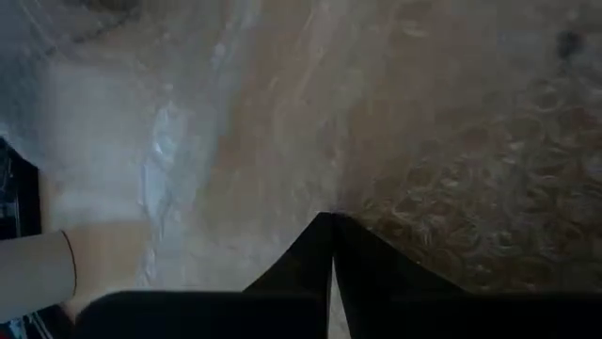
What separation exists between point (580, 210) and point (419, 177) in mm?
35

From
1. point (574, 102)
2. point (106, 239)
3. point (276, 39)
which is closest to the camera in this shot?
point (574, 102)

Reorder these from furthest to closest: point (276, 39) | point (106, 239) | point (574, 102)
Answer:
1. point (106, 239)
2. point (276, 39)
3. point (574, 102)

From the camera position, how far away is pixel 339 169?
0.099 m

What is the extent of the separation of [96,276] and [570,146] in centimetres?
26.6

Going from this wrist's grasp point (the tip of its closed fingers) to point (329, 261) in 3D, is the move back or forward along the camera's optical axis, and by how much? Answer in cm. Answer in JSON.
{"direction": "back", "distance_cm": 3.3}

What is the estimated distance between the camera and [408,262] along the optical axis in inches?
2.69

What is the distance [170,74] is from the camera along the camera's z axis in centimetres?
14.9

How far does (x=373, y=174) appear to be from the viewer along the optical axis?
9.3 cm

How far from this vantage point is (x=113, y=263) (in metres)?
0.197

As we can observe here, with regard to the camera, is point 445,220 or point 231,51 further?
point 231,51

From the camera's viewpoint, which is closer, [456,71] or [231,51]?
[456,71]

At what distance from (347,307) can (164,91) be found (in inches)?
5.26

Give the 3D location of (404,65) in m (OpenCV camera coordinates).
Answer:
(0.029, -0.030, 0.086)

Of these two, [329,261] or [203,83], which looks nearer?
[329,261]

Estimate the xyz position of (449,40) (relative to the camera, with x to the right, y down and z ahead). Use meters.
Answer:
(0.038, -0.034, 0.079)

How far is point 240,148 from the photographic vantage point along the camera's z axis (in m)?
0.126

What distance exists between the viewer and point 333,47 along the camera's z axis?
0.098 m

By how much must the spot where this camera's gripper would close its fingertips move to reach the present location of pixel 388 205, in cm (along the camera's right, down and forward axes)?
(1.5, -0.9, -1.8)

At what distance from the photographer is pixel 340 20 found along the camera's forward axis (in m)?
0.096

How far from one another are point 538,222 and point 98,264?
9.79 inches

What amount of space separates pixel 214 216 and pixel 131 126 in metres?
0.084

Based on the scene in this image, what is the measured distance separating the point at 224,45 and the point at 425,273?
4.43 inches

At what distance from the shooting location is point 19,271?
218 millimetres

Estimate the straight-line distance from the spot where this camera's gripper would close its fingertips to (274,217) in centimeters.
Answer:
2.2

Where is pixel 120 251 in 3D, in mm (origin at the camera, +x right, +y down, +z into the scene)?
(-115, 50, 190)

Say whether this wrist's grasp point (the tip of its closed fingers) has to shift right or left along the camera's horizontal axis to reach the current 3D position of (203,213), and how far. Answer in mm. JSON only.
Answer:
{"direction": "left", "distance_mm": 57}
